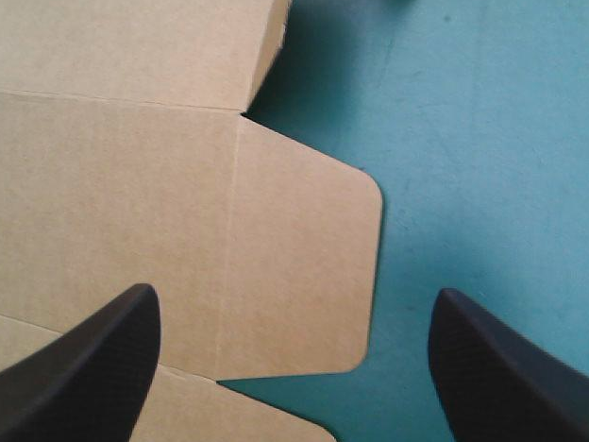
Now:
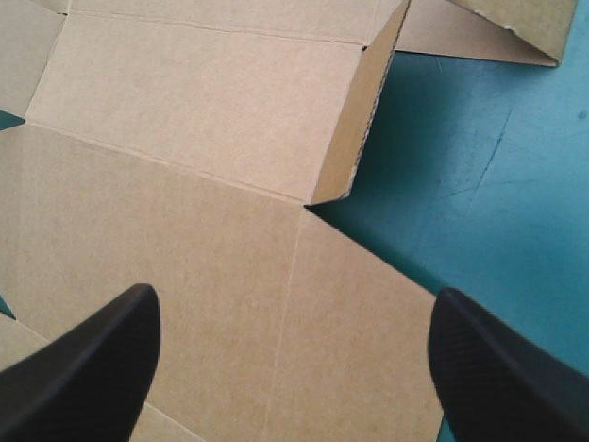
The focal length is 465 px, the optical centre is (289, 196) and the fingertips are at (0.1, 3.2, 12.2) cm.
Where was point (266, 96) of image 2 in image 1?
[196, 33]
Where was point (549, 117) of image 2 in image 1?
[424, 23]
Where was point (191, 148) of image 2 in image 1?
[128, 84]
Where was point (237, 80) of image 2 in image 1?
[168, 24]
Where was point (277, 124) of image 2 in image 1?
[209, 53]
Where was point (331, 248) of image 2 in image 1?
[268, 146]
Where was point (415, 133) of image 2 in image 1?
[326, 49]
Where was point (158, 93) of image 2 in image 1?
[90, 43]
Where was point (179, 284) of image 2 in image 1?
[125, 213]
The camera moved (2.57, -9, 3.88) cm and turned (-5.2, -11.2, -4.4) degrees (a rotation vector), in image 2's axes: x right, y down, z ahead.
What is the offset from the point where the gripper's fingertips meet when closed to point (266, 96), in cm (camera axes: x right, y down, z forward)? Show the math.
Same point in image 1: (196, 33)
Lens distortion: small
Without the rotation = (196, 33) rotated by (5.2, 11.2, 4.4) degrees = (301, -16)
Shift in y = -16 − 96 = -112 px
Pixels from centre = -16 − 196 = -212 px
Depth = (focal length × move down − pixels from centre × move ahead) / shift = (465 × (-9) − (-212) × 3.88) / (-112) = (-4185 − (-822.56)) / (-112) = -3362.44 / (-112) = 30.0 cm
Right of the camera = (x − centre x) × depth / focal length = (266 − 289) × 30.0 / 465 = -1.5 cm
Down from the camera = (y − centre y) × depth / focal length = (96 − 196) × 30.0 / 465 = -6.5 cm
From the fingertips = (right, down, depth) − fingertips = (-1.5, -6.5, 30.0) − (0.1, 3.2, 12.2) = (-1.6, -9.7, 17.8) cm
Would the fingertips close on that exact spot? no
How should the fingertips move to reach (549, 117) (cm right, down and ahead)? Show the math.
Same point in image 1: (424, 23)
Lens distortion: small
Without the rotation = (424, 23) rotated by (5.2, 11.2, 4.4) degrees = (555, -28)
Shift in y = -28 − 117 = -145 px
Pixels from centre = -28 − 196 = -224 px
Depth = (focal length × move down − pixels from centre × move ahead) / shift = (465 × (-9) − (-224) × 3.88) / (-145) = (-4185 − (-869.12)) / (-145) = -3315.88 / (-145) = 22.9 cm
Right of the camera ≈ 12.7 cm
Down from the camera ≈ -3.8 cm
From the fingertips = (right, down, depth) − fingertips = (12.7, -3.8, 22.9) − (0.1, 3.2, 12.2) = (12.6, -7.0, 10.7) cm
Would the fingertips close on that exact spot? no
